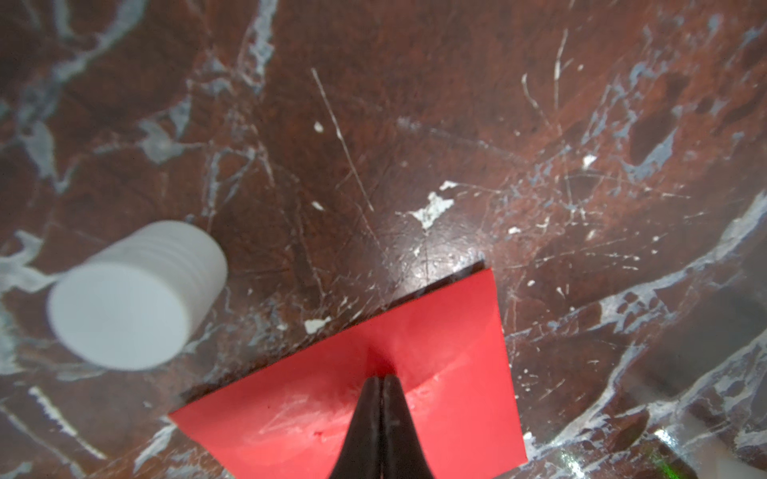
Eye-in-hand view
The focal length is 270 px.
Q1. Were both items moved onto the same ray from the camera without changing their distances, which would be the occluded one, the white cap at pixel column 129, row 305 or the red envelope at pixel column 270, row 424?
A) the white cap
B) the red envelope
A1. B)

Q2. In a camera coordinate system whose z axis points into the scene, would the white cap at pixel column 129, row 305 sit at a lower z than the red envelope at pixel column 270, row 424?
A) yes
B) no
A2. A)

